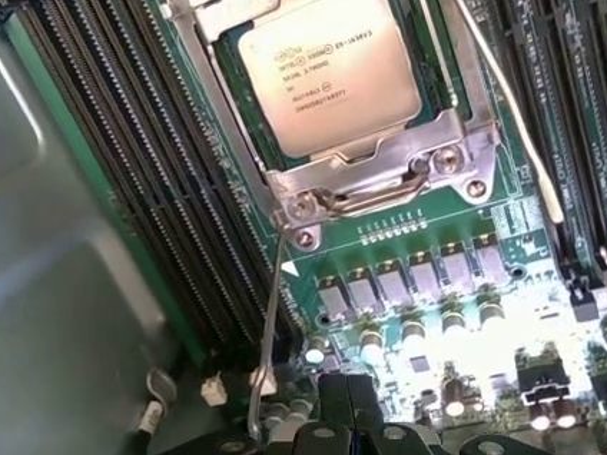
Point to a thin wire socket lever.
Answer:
(269, 315)

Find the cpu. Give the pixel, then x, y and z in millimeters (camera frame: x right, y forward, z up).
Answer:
[331,73], at (8, 155, 42)

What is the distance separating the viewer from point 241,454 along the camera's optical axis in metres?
0.099

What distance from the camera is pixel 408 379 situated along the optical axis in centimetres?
20.7

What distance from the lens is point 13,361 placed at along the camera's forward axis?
0.496ft

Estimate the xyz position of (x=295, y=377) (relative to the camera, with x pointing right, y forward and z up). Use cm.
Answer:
(-0.3, 19.3, -5.1)

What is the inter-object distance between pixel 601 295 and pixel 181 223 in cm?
13.4

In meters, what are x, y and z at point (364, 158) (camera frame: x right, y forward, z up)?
(0.018, 0.164, 0.020)

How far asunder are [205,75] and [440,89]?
69 millimetres

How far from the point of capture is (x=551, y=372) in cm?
18.9

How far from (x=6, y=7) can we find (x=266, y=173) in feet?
0.292

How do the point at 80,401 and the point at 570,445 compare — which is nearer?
the point at 80,401

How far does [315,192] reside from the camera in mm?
177

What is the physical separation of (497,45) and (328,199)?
0.215 feet

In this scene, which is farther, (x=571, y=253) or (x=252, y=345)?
(x=252, y=345)

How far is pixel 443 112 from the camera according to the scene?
154 mm

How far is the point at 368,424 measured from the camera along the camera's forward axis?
0.118m

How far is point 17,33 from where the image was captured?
0.173 metres

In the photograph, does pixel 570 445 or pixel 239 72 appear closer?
pixel 239 72
